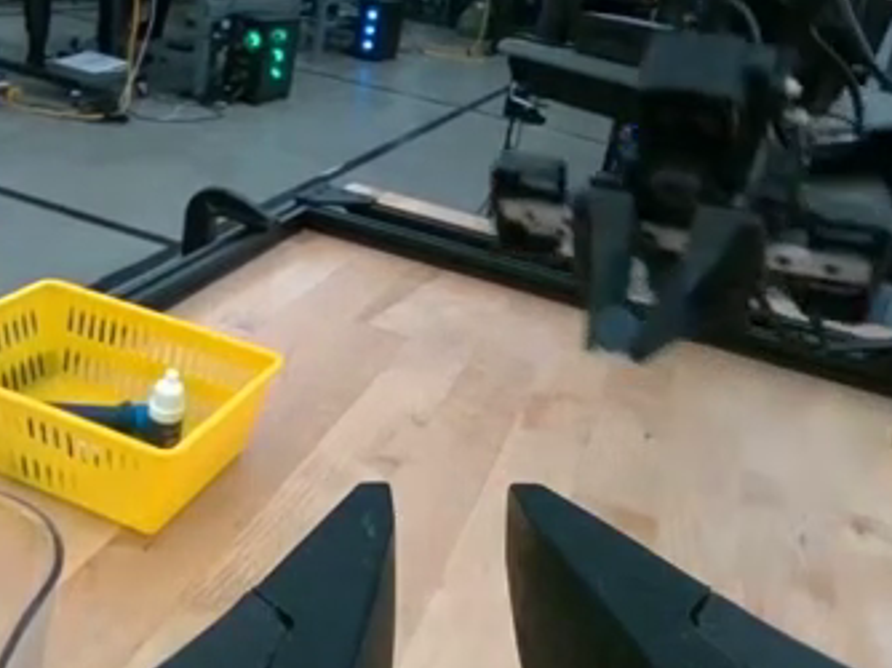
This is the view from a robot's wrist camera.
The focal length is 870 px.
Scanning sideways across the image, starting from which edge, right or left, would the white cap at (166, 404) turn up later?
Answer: Right
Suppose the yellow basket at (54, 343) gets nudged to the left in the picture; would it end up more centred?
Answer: No
